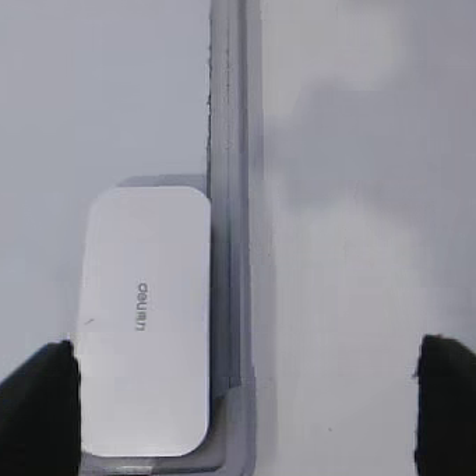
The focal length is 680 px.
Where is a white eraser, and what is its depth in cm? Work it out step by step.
Location: (141, 341)
Endpoints: (141, 457), (144, 187)
Span in the image = sqrt((144 - 141)^2 + (457 - 187)^2) = 270 px
Actual span: about 12.9 cm
Distance from the camera = focal length * actual span / span in the image = 680 * 12.9 / 270 = 32.5 cm
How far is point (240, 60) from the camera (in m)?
0.41
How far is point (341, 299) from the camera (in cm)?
35.6
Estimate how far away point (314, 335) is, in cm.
35.0
